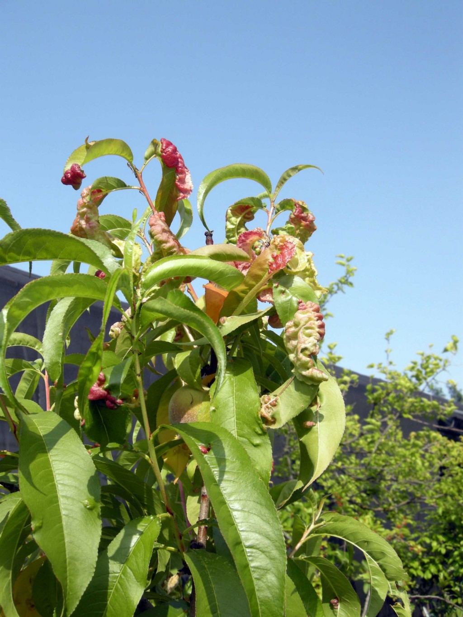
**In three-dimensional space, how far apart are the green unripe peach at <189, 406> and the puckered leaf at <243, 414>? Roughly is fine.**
Approximately 7 cm.

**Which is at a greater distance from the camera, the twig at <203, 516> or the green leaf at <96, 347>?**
The twig is deeper.

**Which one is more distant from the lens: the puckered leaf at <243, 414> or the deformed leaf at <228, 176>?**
I'd go with the deformed leaf.

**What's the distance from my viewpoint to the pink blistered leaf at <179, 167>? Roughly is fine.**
The camera is 81 cm from the pink blistered leaf at <179, 167>.

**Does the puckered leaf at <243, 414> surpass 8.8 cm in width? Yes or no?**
No.

